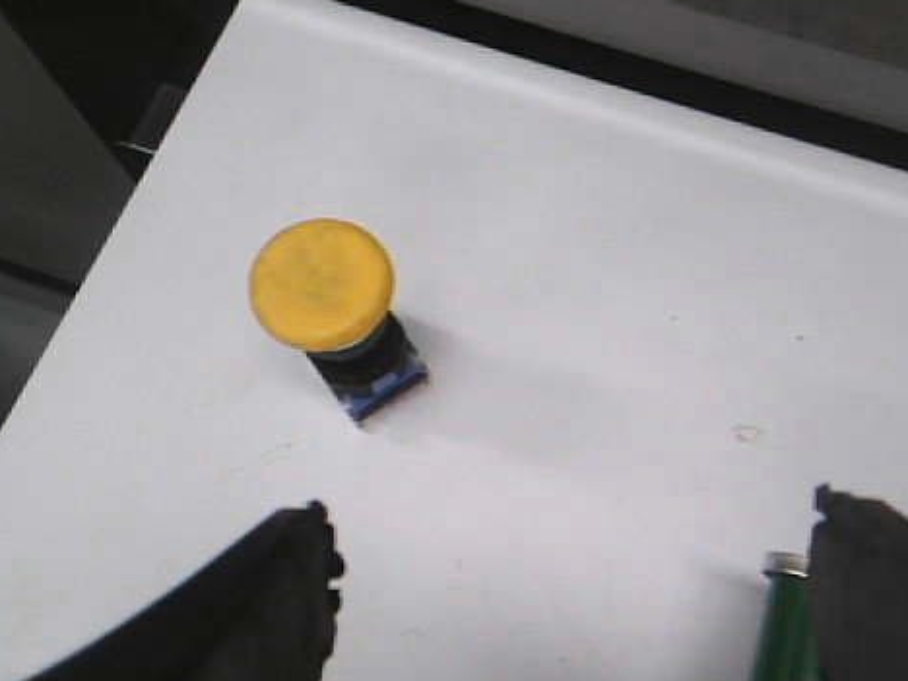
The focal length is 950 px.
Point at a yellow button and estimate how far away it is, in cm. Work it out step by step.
Pixel: (323, 276)
Endpoints: (251, 285), (394, 285)
Size in pixels = 394 - 251 = 143 px
True size ≈ 3.8 cm
Depth = focal length · true size / size in pixels = 950 · 3.8 / 143 = 25.2 cm
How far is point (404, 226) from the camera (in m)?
0.34
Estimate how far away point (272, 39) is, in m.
0.37
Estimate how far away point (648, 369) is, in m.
0.32
